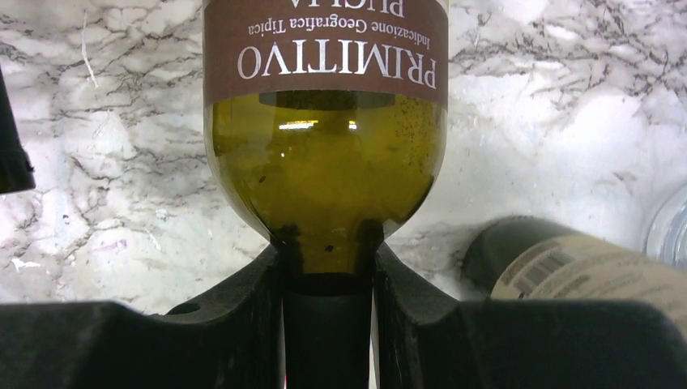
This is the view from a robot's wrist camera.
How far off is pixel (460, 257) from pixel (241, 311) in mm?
170 mm.
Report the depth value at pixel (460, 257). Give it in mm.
215 mm.
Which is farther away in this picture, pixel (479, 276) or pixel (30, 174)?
Pixel (479, 276).
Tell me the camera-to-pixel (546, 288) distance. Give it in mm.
131 mm.
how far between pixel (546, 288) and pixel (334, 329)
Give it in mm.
84 mm.
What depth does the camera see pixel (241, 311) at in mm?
73 mm.
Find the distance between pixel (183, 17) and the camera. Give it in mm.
198 mm.
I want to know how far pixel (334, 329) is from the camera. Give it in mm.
104 mm.
